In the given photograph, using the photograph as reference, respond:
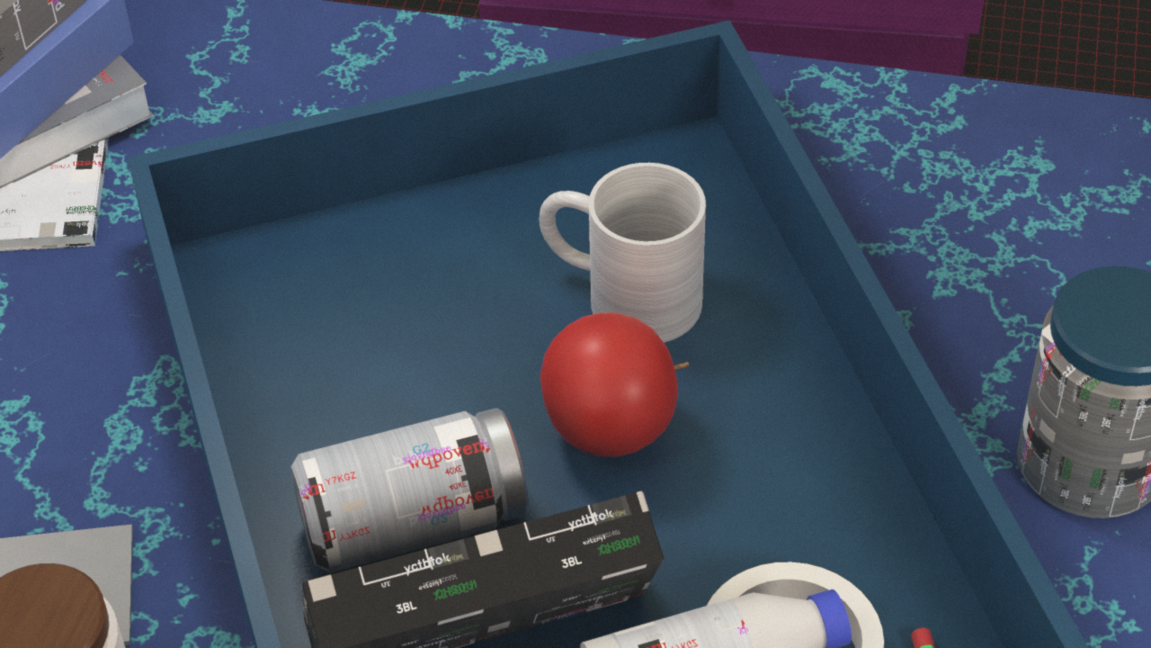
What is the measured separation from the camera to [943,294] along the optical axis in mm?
1371

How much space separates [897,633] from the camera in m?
1.199

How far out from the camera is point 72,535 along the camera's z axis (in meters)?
1.254

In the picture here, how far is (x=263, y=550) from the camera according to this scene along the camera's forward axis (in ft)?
4.087

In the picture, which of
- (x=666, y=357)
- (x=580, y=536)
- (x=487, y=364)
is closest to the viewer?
(x=580, y=536)

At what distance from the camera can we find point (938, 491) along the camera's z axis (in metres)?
1.233

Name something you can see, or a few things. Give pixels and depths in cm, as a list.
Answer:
- box (489, 581): 112.7 cm

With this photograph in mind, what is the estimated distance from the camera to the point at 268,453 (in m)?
1.293

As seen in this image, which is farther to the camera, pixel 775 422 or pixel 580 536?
pixel 775 422

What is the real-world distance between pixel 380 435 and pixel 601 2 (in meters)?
0.906

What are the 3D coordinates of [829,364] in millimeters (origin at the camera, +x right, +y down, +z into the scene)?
(155, 25, 1330)

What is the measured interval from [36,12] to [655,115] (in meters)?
0.409

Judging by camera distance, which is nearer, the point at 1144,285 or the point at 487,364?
the point at 1144,285

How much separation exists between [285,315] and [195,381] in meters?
0.139

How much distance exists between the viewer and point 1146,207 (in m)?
1.419

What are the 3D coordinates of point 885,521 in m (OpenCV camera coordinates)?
(0.177, 0.113, 1.250)

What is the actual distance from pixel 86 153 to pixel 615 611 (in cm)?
50.6

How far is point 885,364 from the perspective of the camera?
1268 millimetres
